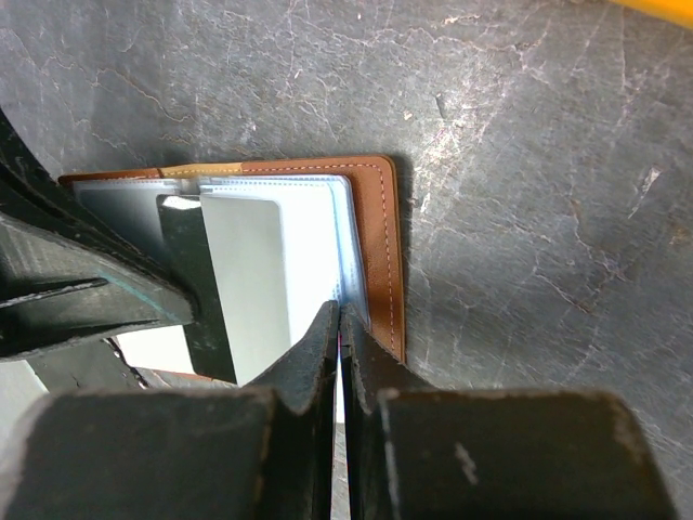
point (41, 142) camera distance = 25.5 centimetres
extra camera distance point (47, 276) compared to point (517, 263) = 4.1 centimetres
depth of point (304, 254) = 15.2 centimetres
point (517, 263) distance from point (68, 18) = 23.9 centimetres
